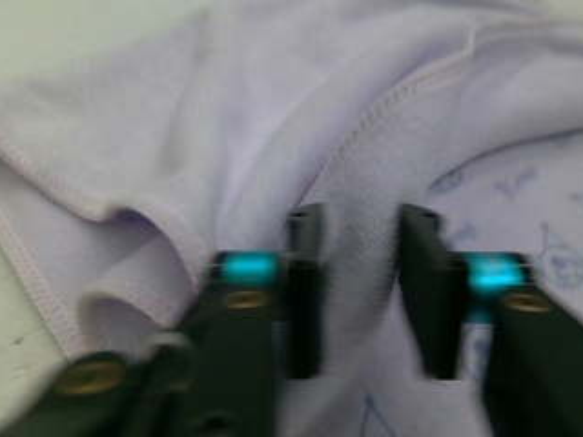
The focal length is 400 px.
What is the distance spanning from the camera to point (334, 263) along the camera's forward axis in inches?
4.00

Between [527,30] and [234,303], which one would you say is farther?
[527,30]

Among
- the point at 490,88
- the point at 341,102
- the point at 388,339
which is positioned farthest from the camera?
the point at 490,88

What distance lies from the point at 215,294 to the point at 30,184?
0.128m

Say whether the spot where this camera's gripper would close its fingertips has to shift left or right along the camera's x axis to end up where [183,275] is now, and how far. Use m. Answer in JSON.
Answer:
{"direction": "left", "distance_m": 0.049}

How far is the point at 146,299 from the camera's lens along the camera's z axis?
10.1 cm

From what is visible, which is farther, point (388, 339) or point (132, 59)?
point (132, 59)

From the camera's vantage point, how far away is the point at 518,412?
6.0 centimetres

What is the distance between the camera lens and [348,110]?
0.143 meters

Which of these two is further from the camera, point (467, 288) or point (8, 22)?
point (8, 22)

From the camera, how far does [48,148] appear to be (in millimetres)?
165

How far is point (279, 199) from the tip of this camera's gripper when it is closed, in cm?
3.0

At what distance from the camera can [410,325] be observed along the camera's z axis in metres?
0.089

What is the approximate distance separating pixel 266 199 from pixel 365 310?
0.048 m

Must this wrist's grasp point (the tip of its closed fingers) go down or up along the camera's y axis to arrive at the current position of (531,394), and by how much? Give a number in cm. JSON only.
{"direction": "down", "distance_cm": 1.7}

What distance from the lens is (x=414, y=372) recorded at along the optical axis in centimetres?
12.1

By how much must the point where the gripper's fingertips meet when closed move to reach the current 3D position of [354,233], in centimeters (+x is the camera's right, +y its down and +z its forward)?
(-0.2, -0.3, -0.9)

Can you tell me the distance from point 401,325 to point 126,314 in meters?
0.078

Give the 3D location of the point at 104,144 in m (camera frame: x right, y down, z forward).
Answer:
(-0.078, -0.031, 0.171)

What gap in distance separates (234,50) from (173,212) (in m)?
0.119

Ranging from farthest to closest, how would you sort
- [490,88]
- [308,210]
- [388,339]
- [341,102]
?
[490,88] → [341,102] → [388,339] → [308,210]

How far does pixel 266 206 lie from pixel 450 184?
0.093 metres

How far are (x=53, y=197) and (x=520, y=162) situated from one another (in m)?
0.203

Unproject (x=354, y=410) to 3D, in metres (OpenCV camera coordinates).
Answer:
(0.017, 0.052, 0.105)

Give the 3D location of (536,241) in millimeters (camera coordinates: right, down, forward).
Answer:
(101, 9, 155)

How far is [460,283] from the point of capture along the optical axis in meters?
0.073

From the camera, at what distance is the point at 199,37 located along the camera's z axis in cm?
20.9
